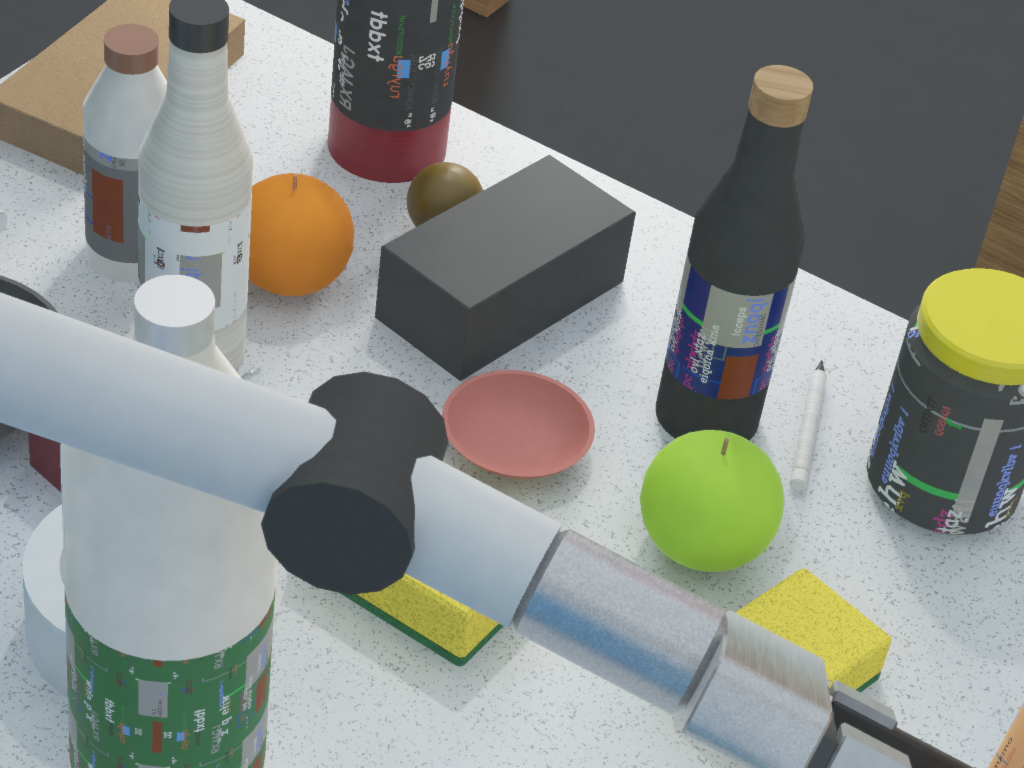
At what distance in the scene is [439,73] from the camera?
1.394 meters

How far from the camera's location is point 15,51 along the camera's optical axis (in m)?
2.934

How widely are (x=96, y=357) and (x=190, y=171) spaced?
44.2 centimetres

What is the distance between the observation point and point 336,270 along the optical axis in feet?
4.343

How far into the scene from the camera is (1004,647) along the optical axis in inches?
47.39

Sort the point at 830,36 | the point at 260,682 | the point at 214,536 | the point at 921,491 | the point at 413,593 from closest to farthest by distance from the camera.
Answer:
1. the point at 214,536
2. the point at 260,682
3. the point at 413,593
4. the point at 921,491
5. the point at 830,36

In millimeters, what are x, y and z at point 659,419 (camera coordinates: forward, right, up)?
(1301, 84, -20)

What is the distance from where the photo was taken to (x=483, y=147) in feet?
4.837

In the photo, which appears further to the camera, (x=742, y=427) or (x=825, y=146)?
(x=825, y=146)

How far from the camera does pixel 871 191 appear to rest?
2.916 metres

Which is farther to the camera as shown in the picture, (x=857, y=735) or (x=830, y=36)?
(x=830, y=36)

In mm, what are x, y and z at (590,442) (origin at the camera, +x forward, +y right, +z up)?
(1258, 43, -32)

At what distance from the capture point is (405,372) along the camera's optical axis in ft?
4.296

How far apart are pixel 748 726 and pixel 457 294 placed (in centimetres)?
58.8

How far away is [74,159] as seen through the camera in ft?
4.602

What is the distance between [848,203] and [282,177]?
5.471ft

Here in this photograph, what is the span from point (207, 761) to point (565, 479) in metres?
0.334
